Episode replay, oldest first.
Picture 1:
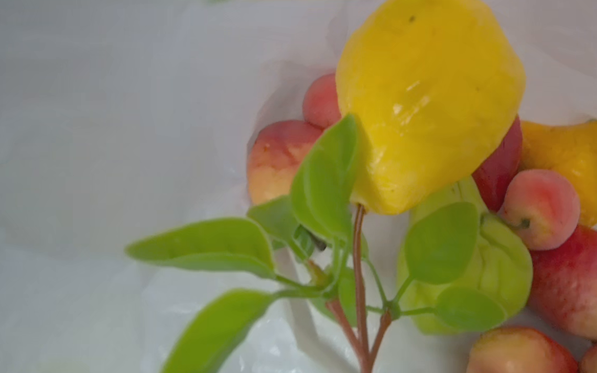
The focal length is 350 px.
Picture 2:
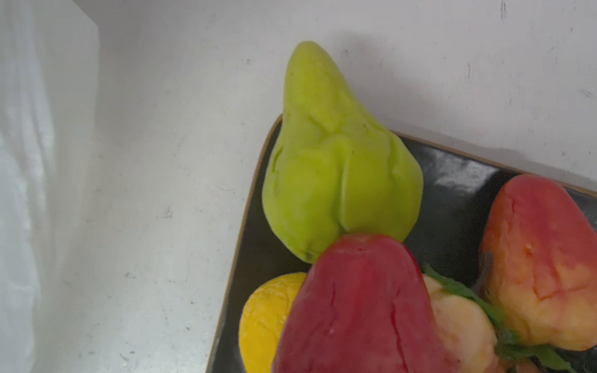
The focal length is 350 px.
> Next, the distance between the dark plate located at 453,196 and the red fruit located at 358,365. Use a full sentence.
The segment joining the dark plate located at 453,196 and the red fruit located at 358,365 has a length of 11.8 cm.
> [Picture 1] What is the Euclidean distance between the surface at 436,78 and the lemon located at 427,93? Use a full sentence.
Taking depth into account, the surface at 436,78 and the lemon located at 427,93 are 0.5 cm apart.
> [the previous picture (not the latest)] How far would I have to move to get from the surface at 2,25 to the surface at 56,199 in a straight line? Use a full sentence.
distance from the surface at 2,25 to the surface at 56,199 is roughly 14.3 cm
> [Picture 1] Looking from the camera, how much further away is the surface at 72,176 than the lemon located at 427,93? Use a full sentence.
Along the viewing axis, the surface at 72,176 lies beyond the lemon located at 427,93 by 11.3 cm.
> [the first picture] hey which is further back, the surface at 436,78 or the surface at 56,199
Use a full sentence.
Given the surface at 436,78 and the surface at 56,199, the farther one from the lens is the surface at 56,199.
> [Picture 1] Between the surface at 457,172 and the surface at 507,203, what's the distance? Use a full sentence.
In the real scene, the surface at 457,172 and the surface at 507,203 are separated by 10.8 cm, point to point.
